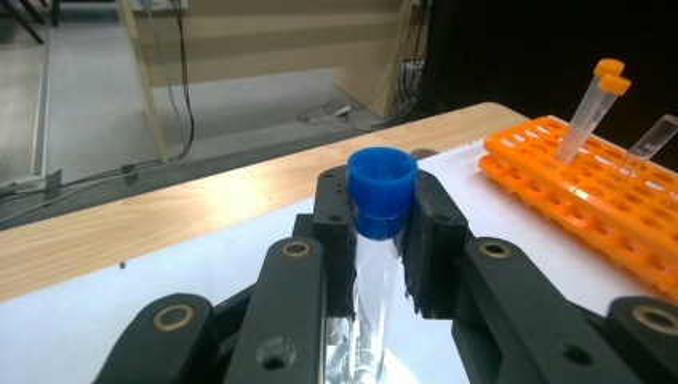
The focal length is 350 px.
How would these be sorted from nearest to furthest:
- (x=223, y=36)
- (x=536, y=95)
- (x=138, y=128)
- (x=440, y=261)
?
(x=440, y=261)
(x=536, y=95)
(x=223, y=36)
(x=138, y=128)

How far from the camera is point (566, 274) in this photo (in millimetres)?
288

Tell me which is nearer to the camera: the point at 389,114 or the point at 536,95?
the point at 536,95

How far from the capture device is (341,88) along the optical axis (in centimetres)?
217.8

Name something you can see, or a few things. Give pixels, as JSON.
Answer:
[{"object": "blue cap", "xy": [381, 183]}]

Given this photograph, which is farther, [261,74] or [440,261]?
[261,74]

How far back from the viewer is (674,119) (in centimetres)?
26.8

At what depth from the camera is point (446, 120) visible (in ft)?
1.75

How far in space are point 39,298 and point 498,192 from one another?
1.312 feet

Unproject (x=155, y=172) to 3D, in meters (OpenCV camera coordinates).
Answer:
(-0.738, -0.077, 1.403)

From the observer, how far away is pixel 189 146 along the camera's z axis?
1547 millimetres

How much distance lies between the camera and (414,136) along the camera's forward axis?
0.48 metres

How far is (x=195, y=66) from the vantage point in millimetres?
1313

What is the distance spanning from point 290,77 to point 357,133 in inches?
31.78

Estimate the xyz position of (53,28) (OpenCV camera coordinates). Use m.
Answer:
(-2.321, -1.334, 2.812)

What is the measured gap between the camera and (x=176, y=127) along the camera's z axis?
1532 mm

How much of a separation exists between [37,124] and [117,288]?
77.05 inches

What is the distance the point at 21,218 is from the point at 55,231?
1176 mm
